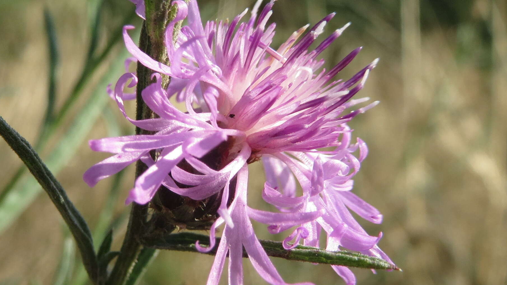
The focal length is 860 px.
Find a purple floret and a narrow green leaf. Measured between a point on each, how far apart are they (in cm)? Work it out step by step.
Purple floret: at (245, 133), depth ≈ 9.2 cm
Narrow green leaf: at (278, 252), depth ≈ 8.6 cm
Offset across the image ≈ 1.2 cm
Depth offset = 9.2 − 8.6 = 0.6 cm
Straight-line distance = √(offset across the image² + depth offset²) = √(1.2² + 0.6²) = 1.3 cm
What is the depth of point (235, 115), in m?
0.092
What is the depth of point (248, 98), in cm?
9.1
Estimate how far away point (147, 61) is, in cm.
8.2
